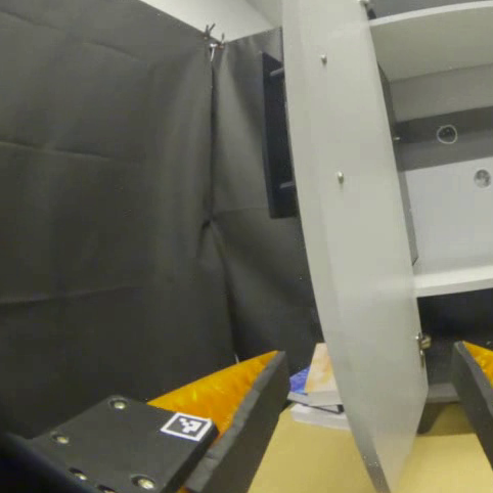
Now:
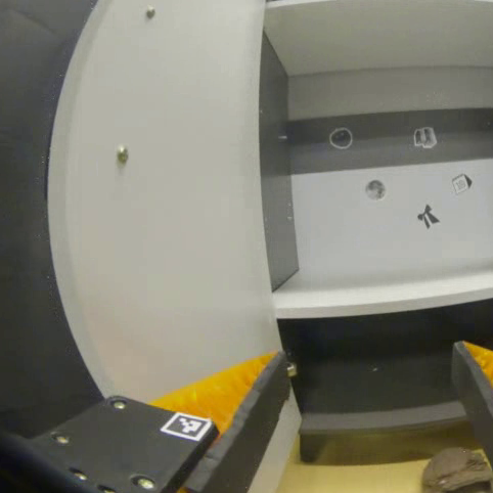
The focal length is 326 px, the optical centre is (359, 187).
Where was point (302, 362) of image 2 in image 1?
[433, 335]
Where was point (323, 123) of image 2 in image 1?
[429, 122]
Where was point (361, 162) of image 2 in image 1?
[467, 154]
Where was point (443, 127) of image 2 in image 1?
out of view
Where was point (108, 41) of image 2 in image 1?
[309, 92]
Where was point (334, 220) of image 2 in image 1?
[450, 208]
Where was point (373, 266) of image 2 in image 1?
[486, 247]
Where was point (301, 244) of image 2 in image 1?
[422, 232]
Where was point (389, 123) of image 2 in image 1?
[489, 117]
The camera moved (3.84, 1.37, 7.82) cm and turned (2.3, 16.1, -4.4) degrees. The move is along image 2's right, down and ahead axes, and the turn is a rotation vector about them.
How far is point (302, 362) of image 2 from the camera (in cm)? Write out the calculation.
Match in image 1: (433, 335)
Lens distortion: too large to triangulate
Depth by eye ≈ 39.8 cm
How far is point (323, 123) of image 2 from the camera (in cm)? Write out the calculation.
Match in image 1: (429, 122)
Lens distortion: too large to triangulate
Depth by eye ≈ 57.6 cm
